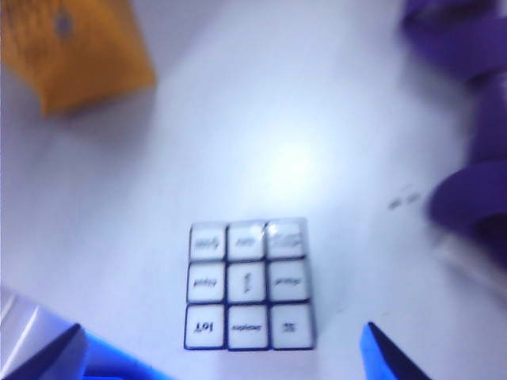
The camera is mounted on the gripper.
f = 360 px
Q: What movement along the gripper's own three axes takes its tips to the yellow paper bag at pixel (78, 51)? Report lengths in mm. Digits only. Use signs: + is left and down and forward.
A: +113, -35, +186
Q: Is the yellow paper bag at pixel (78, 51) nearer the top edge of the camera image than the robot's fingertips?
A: yes
